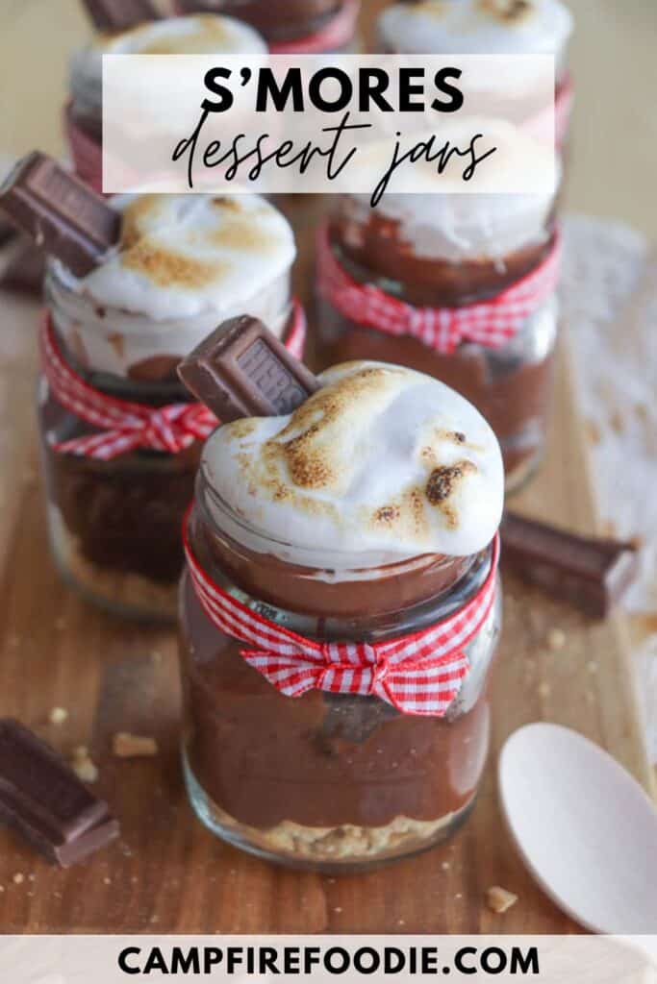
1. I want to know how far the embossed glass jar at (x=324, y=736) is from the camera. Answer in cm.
about 43.2 cm
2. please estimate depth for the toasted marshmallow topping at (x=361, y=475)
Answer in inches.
about 16.2 in
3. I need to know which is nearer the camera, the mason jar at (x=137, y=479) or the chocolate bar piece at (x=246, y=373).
the chocolate bar piece
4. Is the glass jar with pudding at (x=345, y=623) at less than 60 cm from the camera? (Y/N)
Y
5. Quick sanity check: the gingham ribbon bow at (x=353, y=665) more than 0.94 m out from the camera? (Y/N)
N
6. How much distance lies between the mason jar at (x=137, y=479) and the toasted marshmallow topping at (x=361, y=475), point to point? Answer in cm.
about 9.8 cm
